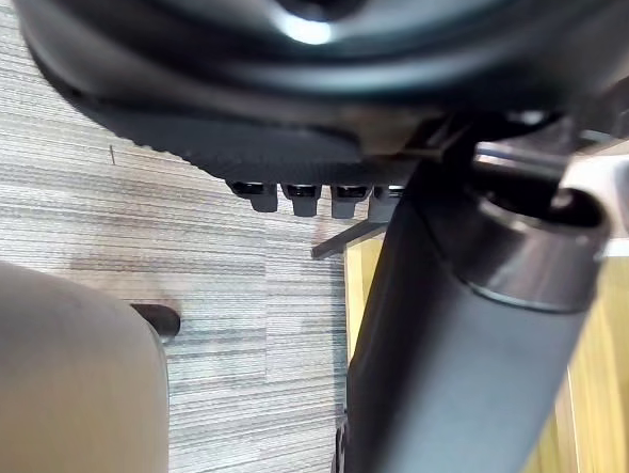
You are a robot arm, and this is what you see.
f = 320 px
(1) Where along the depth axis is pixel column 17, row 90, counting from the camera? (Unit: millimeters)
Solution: Somewhere near 506mm.
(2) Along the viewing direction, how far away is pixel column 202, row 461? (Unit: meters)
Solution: I'd estimate 0.502m.
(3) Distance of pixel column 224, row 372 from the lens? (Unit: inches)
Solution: Estimated at 21.4in.
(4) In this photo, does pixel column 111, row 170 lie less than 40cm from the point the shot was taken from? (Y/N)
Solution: N.
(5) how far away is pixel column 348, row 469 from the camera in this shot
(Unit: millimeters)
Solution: About 58mm.
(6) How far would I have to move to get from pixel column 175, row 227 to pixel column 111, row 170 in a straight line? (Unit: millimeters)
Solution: Estimated: 128mm.
